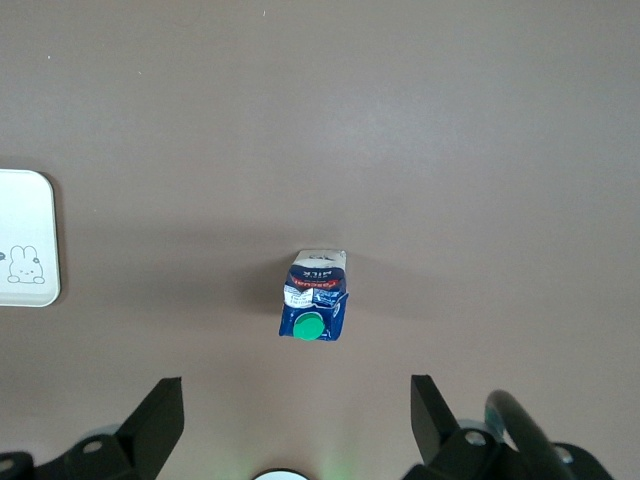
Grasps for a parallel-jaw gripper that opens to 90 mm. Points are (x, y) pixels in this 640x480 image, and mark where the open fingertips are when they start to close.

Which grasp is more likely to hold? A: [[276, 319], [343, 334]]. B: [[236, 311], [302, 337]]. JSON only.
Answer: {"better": "A", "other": "slips"}

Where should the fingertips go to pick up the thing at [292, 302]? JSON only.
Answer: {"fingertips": [[275, 300], [351, 311]]}

